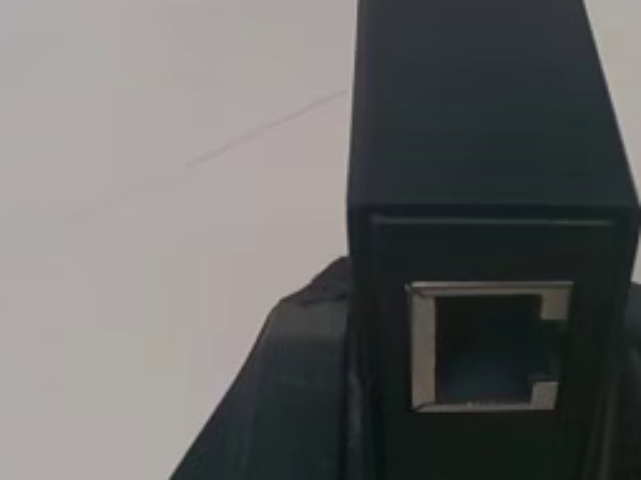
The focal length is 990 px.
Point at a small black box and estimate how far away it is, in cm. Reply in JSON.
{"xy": [478, 234], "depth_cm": 7.0}
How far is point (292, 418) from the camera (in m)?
0.07
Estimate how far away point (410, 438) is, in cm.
7.9
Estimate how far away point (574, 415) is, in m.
0.08
